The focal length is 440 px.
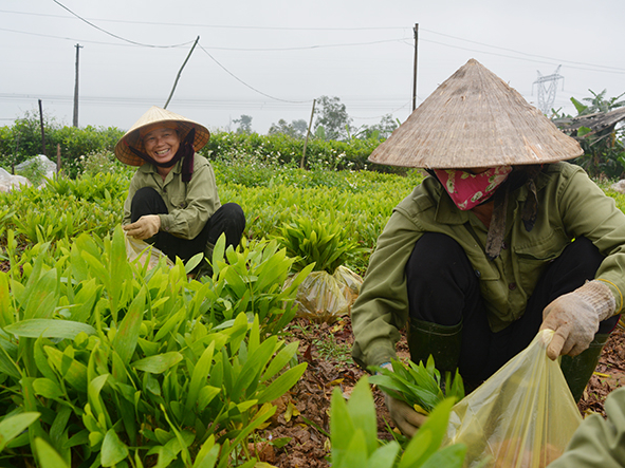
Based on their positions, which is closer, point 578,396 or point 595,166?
point 578,396

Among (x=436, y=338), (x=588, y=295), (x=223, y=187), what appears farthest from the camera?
(x=223, y=187)

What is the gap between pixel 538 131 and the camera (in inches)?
54.6

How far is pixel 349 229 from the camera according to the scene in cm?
341

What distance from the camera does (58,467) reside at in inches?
22.9

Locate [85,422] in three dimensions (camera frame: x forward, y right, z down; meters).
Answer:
(0.82, -0.42, 0.35)

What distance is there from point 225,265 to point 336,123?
3951cm

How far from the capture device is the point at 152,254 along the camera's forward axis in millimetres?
2491

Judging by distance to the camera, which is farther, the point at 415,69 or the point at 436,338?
the point at 415,69

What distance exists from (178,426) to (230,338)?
281 millimetres

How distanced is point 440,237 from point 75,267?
3.94 feet

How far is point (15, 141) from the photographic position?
511 inches

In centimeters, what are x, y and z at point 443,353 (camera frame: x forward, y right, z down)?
(154, 45, 41)

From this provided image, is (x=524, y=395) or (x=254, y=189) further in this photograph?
(x=254, y=189)

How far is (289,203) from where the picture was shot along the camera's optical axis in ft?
13.5

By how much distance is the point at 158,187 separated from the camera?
2964mm

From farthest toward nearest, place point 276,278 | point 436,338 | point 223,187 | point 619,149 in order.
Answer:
point 619,149 → point 223,187 → point 276,278 → point 436,338

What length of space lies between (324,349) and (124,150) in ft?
6.44

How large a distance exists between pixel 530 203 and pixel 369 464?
4.18 feet

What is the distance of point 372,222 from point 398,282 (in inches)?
82.1

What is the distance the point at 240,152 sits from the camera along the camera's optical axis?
1046cm

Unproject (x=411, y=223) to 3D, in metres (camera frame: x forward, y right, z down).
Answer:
(1.60, 0.36, -0.04)

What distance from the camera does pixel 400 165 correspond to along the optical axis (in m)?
1.41
